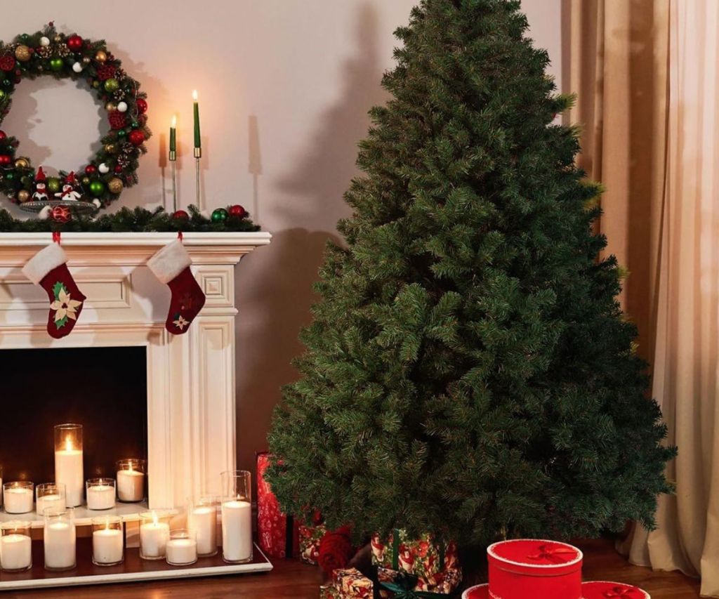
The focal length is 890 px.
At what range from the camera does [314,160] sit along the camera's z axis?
341 centimetres

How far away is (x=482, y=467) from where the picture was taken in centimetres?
211

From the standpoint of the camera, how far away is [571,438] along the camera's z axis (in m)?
2.15

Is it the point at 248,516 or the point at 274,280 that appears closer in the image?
the point at 248,516

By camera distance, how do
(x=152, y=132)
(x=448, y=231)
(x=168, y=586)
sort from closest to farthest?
(x=448, y=231)
(x=168, y=586)
(x=152, y=132)

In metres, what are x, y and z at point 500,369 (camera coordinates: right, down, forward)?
(0.34, 0.17, 2.13)

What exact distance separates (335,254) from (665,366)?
116cm

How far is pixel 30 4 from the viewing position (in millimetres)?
3129

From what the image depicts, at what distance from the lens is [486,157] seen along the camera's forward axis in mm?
2162

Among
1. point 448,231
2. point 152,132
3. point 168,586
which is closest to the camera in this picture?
point 448,231

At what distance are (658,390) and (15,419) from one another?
85.9 inches

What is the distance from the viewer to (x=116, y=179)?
123 inches

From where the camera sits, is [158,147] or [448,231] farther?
[158,147]

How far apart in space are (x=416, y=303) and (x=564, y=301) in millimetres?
380

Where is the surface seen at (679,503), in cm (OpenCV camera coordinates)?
(100, 64, 279)

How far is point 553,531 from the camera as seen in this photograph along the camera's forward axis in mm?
2201

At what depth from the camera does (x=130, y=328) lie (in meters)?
2.98

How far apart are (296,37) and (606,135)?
3.96 feet

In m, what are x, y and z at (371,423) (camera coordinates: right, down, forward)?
(0.03, 0.31, 2.23)

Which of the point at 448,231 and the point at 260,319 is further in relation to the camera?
the point at 260,319

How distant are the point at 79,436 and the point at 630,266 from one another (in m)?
2.00

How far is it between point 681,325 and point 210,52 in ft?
6.29

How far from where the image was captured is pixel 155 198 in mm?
3260
